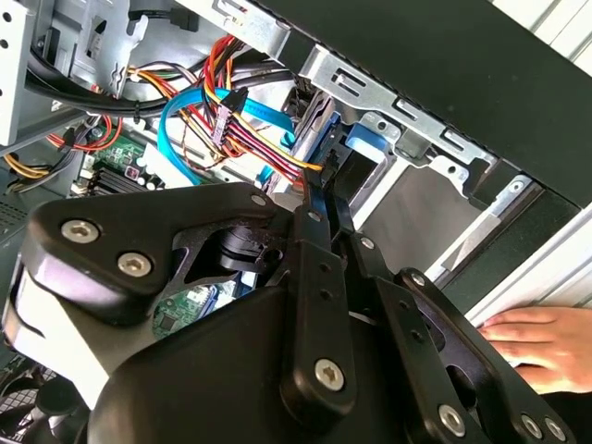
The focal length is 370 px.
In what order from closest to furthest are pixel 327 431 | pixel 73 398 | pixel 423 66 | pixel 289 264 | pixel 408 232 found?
pixel 327 431, pixel 289 264, pixel 423 66, pixel 408 232, pixel 73 398

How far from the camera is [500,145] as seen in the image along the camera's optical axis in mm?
131

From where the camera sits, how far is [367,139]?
0.146 m

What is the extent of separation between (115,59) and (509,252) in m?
0.251

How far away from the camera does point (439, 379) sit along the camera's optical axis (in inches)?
3.00

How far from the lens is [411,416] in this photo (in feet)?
0.225

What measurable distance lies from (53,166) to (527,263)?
44.9cm

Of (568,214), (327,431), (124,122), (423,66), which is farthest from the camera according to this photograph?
(124,122)

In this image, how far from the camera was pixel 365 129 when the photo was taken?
148 millimetres

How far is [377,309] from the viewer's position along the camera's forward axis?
96 mm

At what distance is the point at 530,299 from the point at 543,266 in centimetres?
4.2

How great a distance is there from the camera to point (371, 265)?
4.62 inches

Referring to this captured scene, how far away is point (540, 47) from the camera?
0.116m

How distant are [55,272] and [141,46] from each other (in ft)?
0.882

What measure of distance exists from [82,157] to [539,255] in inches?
17.20

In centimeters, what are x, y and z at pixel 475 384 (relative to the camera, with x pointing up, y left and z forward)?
(-4.3, -4.7, 9.4)

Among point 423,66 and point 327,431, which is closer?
point 327,431

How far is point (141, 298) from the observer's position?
0.224 feet

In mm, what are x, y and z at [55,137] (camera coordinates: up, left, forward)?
(61, 175, 266)

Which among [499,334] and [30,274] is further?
[499,334]

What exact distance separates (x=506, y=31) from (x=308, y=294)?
0.104 meters

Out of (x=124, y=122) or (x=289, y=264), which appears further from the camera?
(x=124, y=122)

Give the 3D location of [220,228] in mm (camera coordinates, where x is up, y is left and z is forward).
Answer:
(-2, 21, 101)
